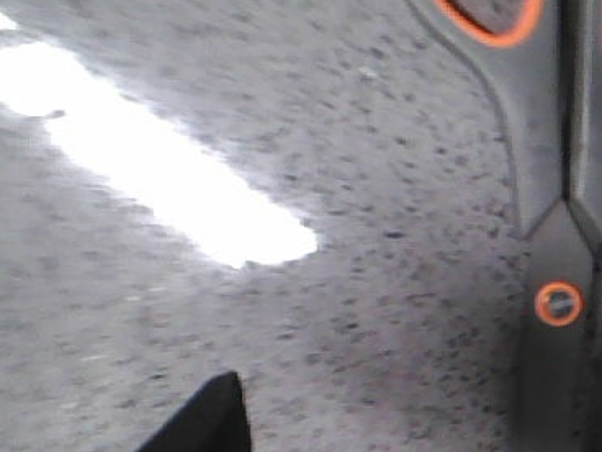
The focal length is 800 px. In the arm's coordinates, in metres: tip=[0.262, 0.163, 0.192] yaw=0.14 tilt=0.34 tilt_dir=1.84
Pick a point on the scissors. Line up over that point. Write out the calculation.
Scissors: pixel (573, 128)
Going straight down, the gripper lands at: (438, 330)
Error right in the picture ≈ 0.034 m
Error up in the picture ≈ 0.048 m
Picture right, in the arm's axes = (cos(yaw), sin(yaw)) = (cos(0.14), sin(0.14)) = (0.990, 0.140)
Picture up, in the arm's axes = (-sin(yaw), cos(yaw)) = (-0.140, 0.990)
Move = error right × picture right + error up × picture up = 0.034 × (0.990, 0.140) + 0.048 × (-0.140, 0.990) = (0.027, 0.052) m
Goal = tip + move = (0.262, 0.163) + (0.027, 0.052) = (0.289, 0.215) m
Distance to move = √(0.027² + 0.052²) = 0.059 m
Already lined up (within 0.02 m)? 0.059 ≥ 0.02, so no
